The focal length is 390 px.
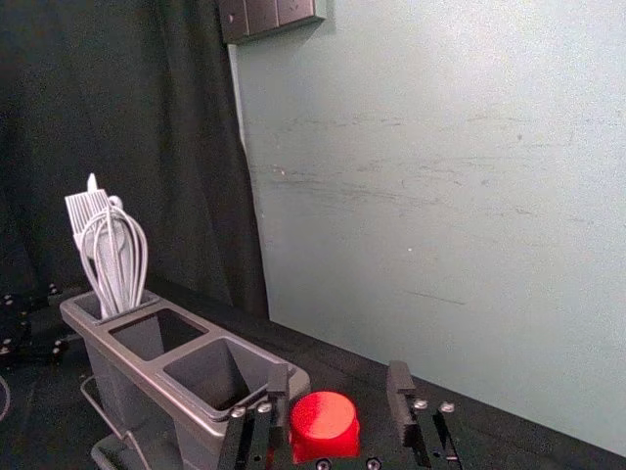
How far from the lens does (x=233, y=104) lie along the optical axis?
91.3 cm

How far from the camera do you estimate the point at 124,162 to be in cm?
83.4

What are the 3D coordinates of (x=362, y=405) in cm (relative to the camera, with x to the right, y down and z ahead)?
(5.3, 18.0, 40.6)

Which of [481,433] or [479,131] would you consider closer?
[481,433]

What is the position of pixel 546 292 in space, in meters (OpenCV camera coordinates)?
(0.371, 0.089, 0.607)

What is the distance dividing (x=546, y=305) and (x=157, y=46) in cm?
89.8

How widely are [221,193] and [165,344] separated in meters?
0.69

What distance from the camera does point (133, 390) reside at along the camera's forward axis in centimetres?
30.4

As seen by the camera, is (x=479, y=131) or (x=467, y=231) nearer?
(x=479, y=131)

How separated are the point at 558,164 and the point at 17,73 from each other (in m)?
0.92

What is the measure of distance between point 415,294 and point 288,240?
343mm

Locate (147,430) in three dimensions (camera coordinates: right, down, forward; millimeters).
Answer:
(-137, 161, 317)

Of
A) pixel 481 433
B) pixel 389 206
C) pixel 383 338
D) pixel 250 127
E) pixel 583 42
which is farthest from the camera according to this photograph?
pixel 250 127

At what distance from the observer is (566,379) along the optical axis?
62.1 centimetres

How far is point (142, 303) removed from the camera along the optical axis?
12.48 inches

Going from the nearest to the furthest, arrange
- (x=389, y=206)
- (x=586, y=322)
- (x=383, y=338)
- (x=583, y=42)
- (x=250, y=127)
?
1. (x=583, y=42)
2. (x=586, y=322)
3. (x=389, y=206)
4. (x=383, y=338)
5. (x=250, y=127)

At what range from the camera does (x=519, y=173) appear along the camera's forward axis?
58.5 centimetres

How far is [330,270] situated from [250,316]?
1.019ft

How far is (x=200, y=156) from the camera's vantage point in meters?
0.91

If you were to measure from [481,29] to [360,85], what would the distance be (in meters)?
0.22

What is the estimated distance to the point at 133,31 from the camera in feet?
2.57

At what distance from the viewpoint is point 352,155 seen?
0.77 metres

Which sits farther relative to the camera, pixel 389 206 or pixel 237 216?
pixel 237 216
